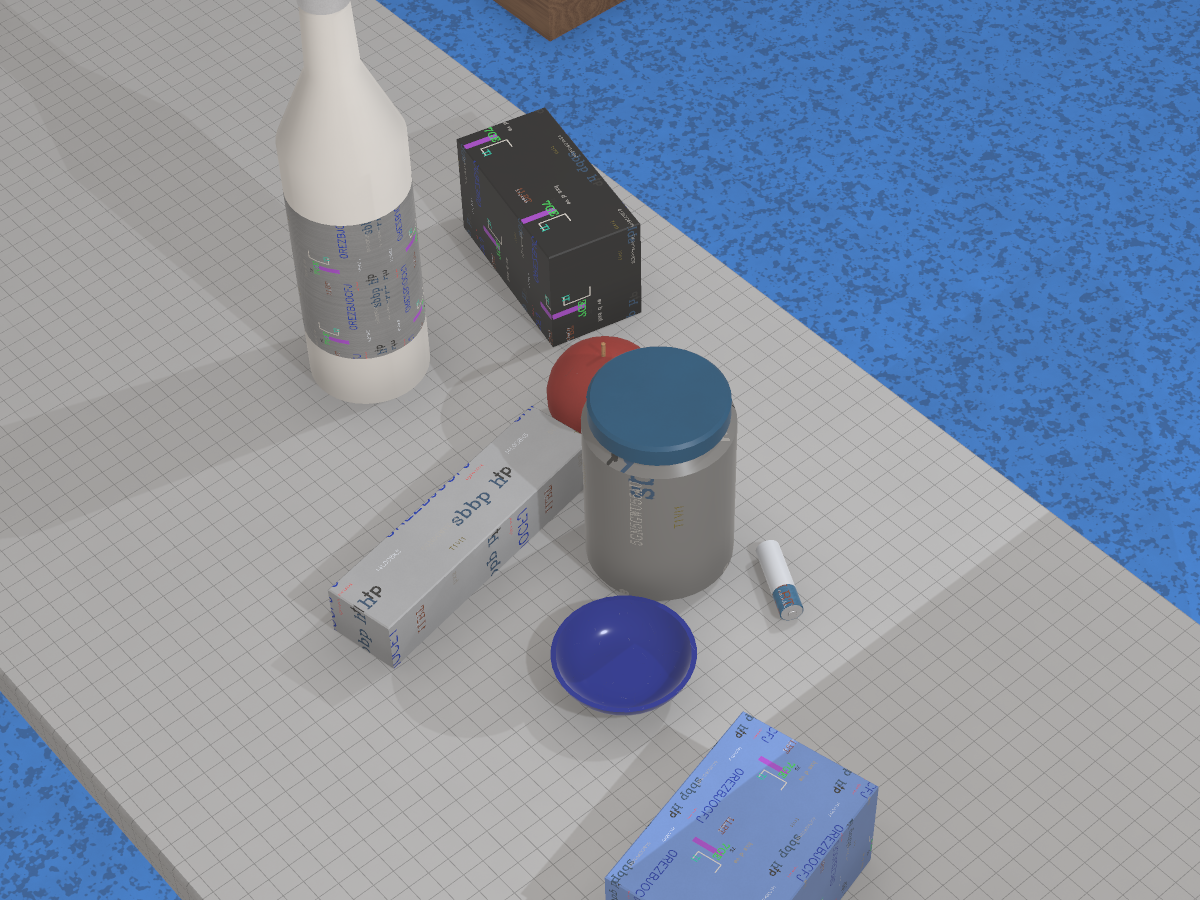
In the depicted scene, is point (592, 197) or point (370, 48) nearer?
point (592, 197)

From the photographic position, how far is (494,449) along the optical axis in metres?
1.453

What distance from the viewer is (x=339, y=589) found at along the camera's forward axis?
1384mm

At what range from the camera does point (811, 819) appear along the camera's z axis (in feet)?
4.059

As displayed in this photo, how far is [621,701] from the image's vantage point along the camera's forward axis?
136.9cm

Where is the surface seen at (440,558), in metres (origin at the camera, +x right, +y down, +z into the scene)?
(-0.091, 0.062, 1.398)

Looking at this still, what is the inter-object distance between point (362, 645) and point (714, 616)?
7.95 inches

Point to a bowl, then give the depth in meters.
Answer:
(623, 655), 1.391 meters

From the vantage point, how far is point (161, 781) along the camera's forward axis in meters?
1.344

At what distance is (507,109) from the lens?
1719mm

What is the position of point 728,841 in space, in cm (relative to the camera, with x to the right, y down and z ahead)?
(6.4, 19.6, 122.9)

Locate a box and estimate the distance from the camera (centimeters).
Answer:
[459,537], 140.8 centimeters

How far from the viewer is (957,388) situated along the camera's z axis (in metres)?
2.749

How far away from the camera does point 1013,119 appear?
3.055m

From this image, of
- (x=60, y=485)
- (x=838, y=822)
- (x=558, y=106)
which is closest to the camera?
(x=838, y=822)

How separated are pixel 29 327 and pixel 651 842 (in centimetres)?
59.6

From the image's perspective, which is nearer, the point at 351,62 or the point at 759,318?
the point at 351,62

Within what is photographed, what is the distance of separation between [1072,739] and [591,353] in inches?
14.22

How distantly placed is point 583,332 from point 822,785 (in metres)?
0.418
